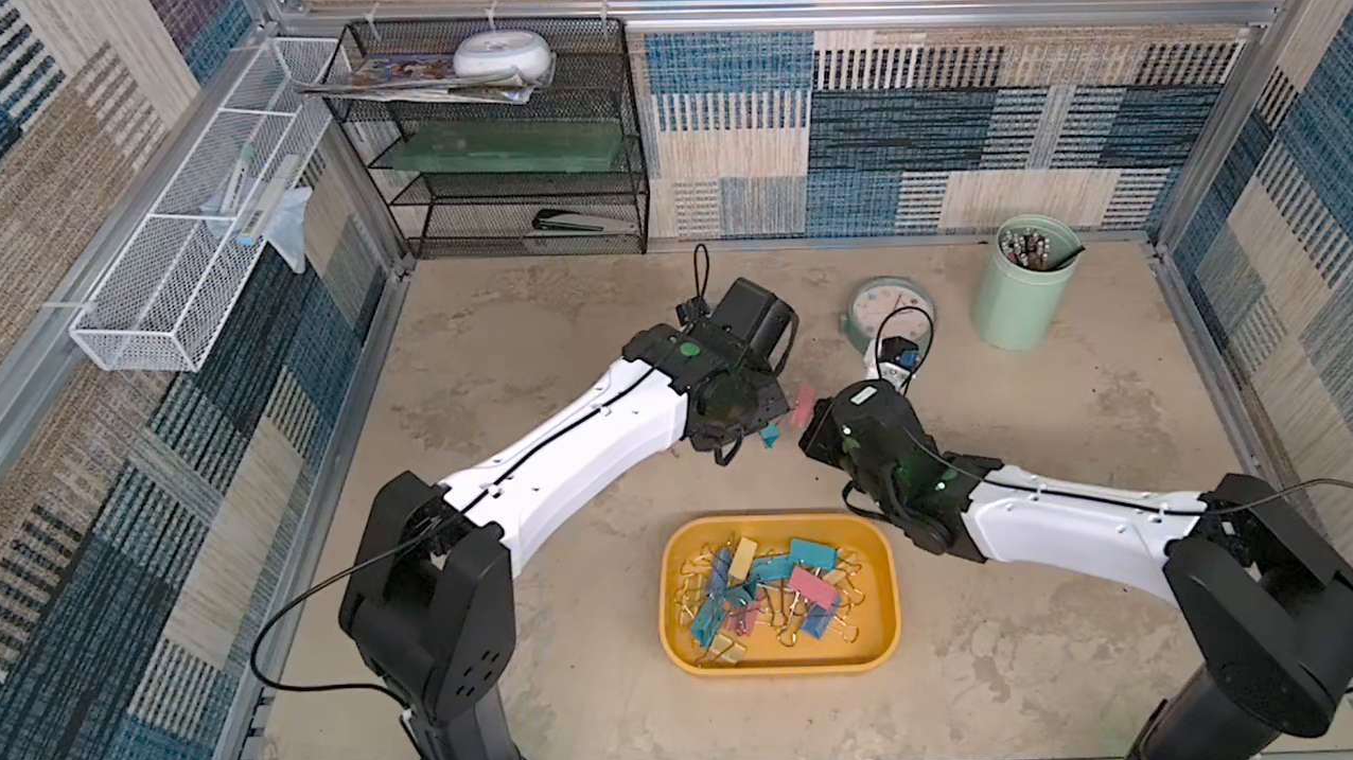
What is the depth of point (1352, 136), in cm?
88.0
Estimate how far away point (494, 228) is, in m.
1.223
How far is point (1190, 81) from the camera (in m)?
1.063
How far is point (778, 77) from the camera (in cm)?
105.8
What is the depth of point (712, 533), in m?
0.877
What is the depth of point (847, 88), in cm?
107.2
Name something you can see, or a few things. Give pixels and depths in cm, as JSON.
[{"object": "yellow plastic storage box", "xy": [742, 596], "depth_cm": 83.7}, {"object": "magazines on shelf", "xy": [385, 77], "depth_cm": 92.8}, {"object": "mint green pen holder", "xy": [1018, 307], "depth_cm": 105.3}, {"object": "black wire mesh shelf", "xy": [494, 134], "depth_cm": 109.1}, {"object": "white round device", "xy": [501, 52], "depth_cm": 90.9}, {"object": "white wire mesh basket", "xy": [161, 305], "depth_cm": 71.2}]
